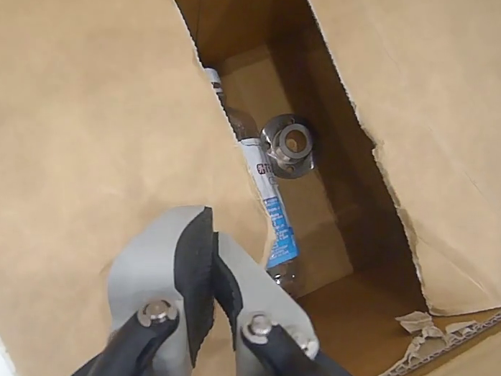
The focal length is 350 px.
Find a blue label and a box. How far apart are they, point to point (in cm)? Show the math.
Blue label: at (285, 251), depth ≈ 25.5 cm
Box: at (57, 100), depth ≈ 13.8 cm
Difference in the image plane ≈ 13.4 cm
Depth difference = 25.5 - 13.8 = 11.7 cm
Straight-line distance = √(difference in the image plane² + depth difference²) = √(13.4² + 11.7²) = 17.8 cm
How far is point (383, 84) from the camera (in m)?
0.164
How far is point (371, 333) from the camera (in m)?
0.196
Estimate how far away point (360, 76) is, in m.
0.165
